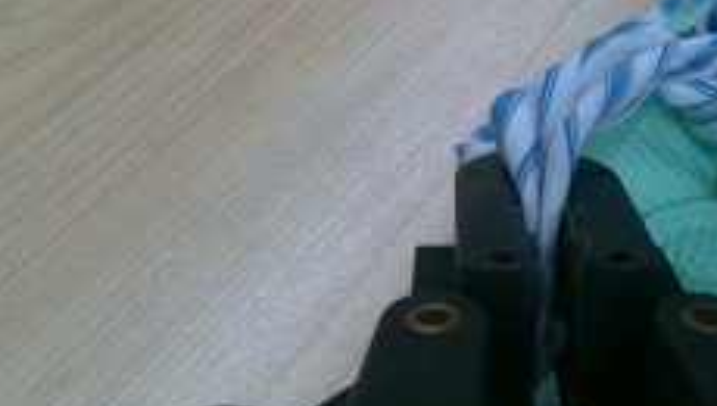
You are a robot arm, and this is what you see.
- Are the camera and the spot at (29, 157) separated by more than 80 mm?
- yes
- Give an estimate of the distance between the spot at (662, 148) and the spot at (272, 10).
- 93 mm
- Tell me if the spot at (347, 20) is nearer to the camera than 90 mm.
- no
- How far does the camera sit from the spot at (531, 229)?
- 90 mm
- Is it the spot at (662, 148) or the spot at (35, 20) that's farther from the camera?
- the spot at (35, 20)
